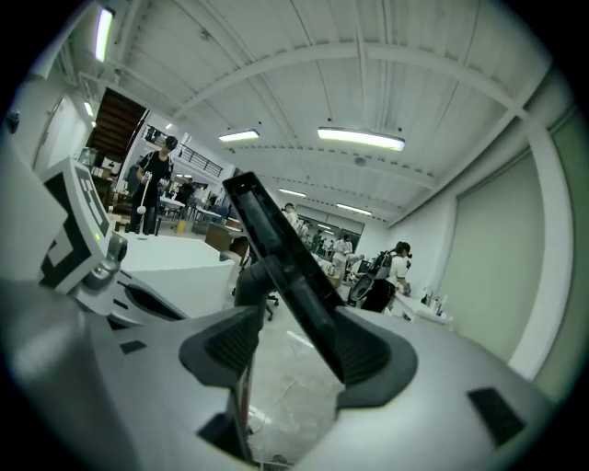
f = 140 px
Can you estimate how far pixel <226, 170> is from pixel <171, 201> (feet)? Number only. 9.6
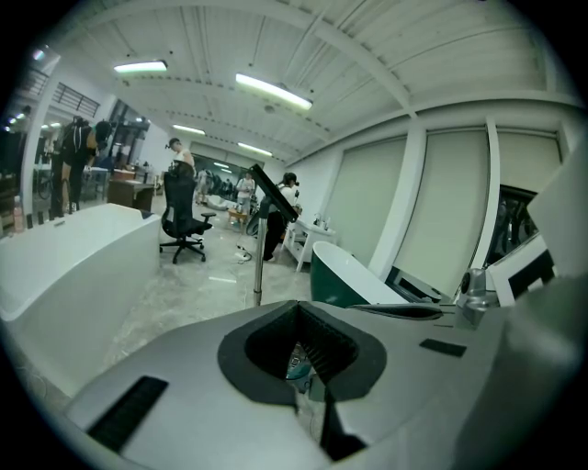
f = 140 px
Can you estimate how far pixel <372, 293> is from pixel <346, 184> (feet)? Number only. 6.8
